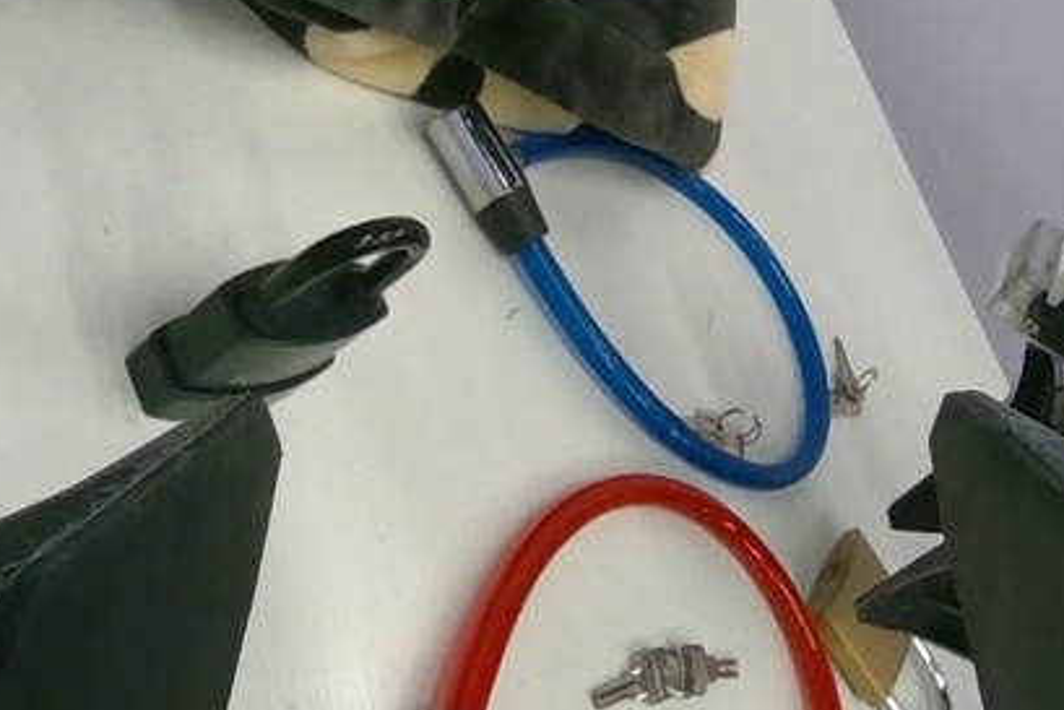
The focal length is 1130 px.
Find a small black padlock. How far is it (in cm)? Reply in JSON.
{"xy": [269, 326], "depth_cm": 28.3}
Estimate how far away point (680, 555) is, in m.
0.448
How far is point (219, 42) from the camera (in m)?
0.389
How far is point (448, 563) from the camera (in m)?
0.359
